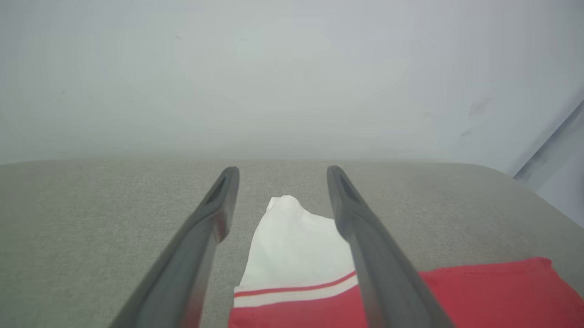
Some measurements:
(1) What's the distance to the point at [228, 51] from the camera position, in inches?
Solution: About 17.1 in.
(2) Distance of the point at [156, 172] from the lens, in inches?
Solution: It's 13.4 in away.
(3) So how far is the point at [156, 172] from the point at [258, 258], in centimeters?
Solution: 21.5 cm or so.
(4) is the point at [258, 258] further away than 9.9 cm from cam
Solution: Yes.
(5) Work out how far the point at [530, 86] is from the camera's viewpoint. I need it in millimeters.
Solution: 681 mm.
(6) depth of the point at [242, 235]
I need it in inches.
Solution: 10.4 in or so.
